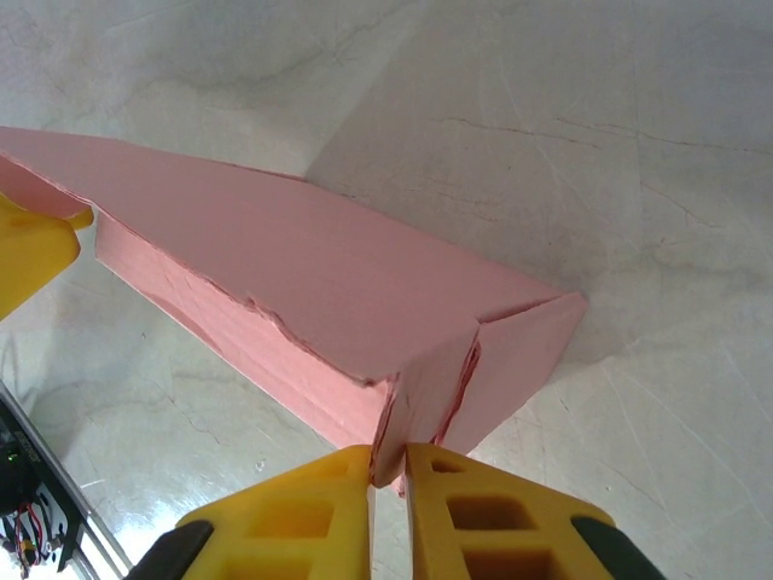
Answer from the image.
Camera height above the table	19.2 cm.
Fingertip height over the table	11.5 cm.
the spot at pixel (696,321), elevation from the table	0.0 cm.
